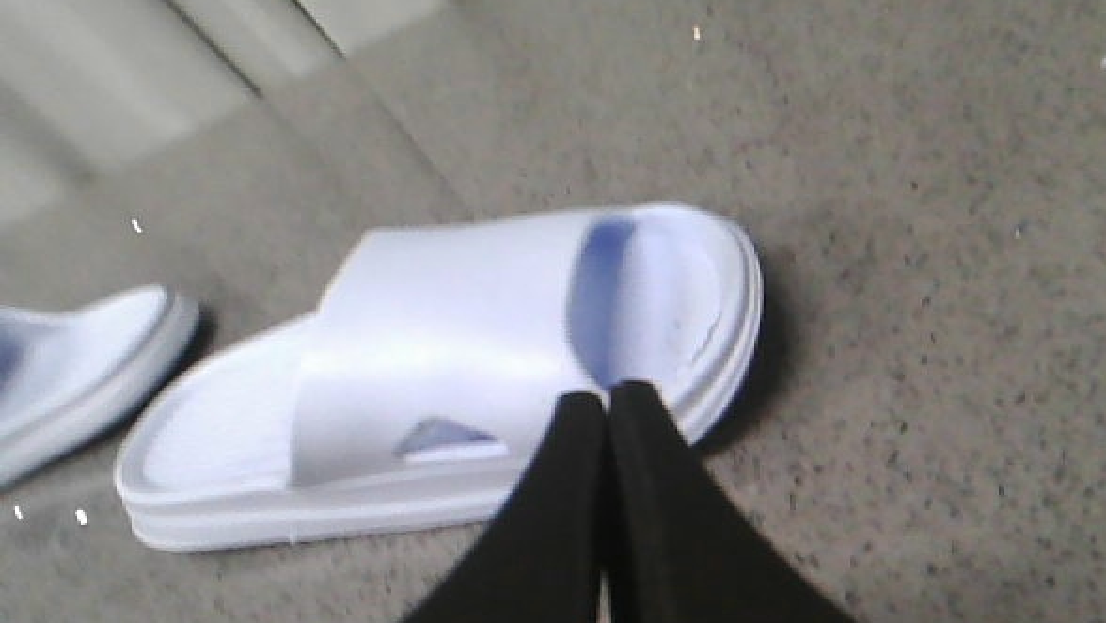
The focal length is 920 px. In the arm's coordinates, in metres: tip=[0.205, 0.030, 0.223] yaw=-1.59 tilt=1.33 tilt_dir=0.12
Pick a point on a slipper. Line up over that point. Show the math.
Slipper: pixel (390, 411)
Where the gripper would land: below the picture
Error right in the picture ≈ -0.097 m
Error up in the picture ≈ 0.091 m
Picture right, in the arm's axes = (cos(yaw), sin(yaw)) = (cos(-1.59), sin(-1.59)) = (-0.019, -1.000)
Picture up, in the arm's axes = (-sin(yaw), cos(yaw)) = (1.000, -0.019)
Move = error right × picture right + error up × picture up = -0.097 × (-0.019, -1.000) + 0.091 × (1.000, -0.019) = (0.093, 0.095) m
Target = tip + move = (0.205, 0.030) + (0.093, 0.095) = (0.298, 0.125) m
Length of the move = √(0.093² + 0.095²) = 0.133 m
Lined up before moving (within 0.02 m)? 0.133 ≥ 0.02, so no
